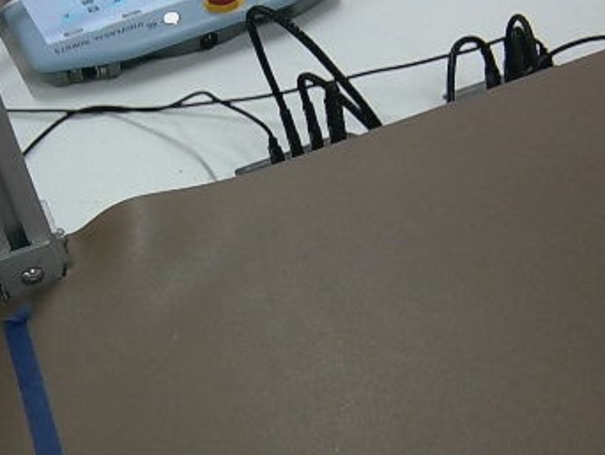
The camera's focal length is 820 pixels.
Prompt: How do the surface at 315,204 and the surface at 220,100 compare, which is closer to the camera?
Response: the surface at 315,204

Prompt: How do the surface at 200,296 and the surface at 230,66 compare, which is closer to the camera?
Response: the surface at 200,296

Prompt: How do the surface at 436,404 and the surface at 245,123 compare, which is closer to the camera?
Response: the surface at 436,404

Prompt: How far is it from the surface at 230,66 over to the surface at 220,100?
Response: about 5.2 centimeters

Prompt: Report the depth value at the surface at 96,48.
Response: about 69.9 centimeters

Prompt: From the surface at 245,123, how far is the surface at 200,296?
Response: about 29.7 centimeters

